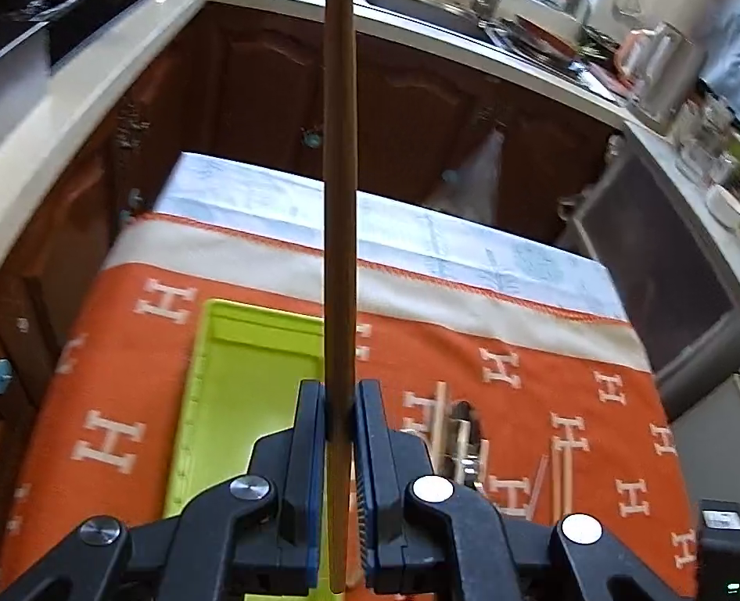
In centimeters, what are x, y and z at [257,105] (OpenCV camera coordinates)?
(-25.9, -45.8, 103.8)

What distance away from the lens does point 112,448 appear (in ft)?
1.05

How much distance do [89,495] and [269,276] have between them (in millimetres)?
277

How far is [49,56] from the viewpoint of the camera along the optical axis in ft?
1.49

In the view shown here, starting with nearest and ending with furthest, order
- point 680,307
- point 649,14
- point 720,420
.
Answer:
1. point 720,420
2. point 680,307
3. point 649,14

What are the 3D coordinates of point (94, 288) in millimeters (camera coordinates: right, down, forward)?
(-274, -9, 423)

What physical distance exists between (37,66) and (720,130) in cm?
141.3

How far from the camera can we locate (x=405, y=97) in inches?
41.19

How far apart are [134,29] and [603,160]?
3.858 ft

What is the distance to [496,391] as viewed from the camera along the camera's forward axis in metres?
0.48

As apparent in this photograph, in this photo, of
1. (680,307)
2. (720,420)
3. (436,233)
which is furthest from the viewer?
(680,307)

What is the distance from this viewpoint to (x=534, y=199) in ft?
4.22

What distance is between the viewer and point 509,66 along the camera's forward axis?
3.234 ft

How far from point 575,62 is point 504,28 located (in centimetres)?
25.9

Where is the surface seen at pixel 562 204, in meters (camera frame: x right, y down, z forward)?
(0.561, -0.271, 1.299)

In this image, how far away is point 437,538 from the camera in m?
0.07

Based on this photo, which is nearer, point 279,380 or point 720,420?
point 279,380

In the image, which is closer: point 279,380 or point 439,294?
point 279,380

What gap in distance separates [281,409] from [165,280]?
0.17m

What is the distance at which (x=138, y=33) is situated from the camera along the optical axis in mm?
566

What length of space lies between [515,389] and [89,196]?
1.923ft

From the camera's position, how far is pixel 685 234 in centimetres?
87.6

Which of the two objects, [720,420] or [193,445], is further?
[720,420]
